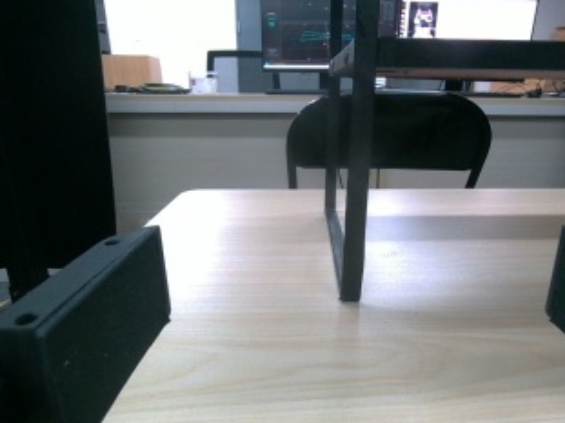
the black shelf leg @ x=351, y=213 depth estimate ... 23.8 cm
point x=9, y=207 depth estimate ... 116.8 cm
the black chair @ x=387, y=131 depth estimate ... 77.7 cm
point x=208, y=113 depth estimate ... 147.6 cm
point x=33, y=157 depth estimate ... 120.1 cm
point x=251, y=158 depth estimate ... 153.6 cm
